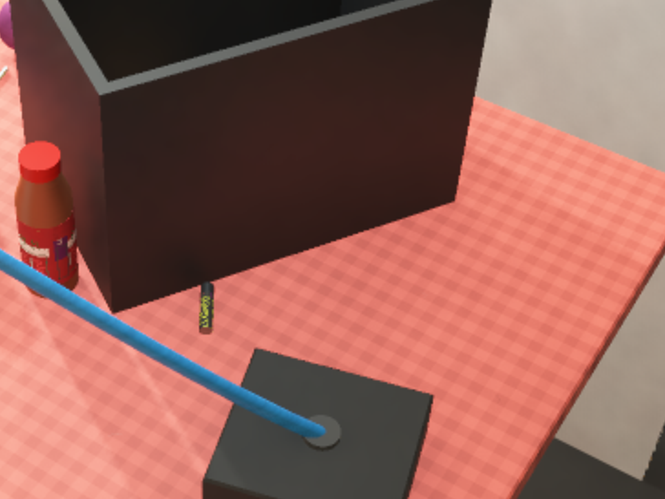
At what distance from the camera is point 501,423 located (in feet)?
3.45

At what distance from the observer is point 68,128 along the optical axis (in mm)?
1039

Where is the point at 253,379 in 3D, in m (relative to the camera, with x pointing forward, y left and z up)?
(1.001, 0.055, -0.089)

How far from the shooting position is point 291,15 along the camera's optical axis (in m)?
1.24

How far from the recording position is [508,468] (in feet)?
3.36

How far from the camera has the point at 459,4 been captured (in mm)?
1036

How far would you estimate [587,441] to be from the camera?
2067 millimetres

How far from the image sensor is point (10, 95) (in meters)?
1.25

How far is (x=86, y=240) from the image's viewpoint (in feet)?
3.59

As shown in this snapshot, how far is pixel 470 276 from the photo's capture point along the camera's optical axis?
114.4 cm
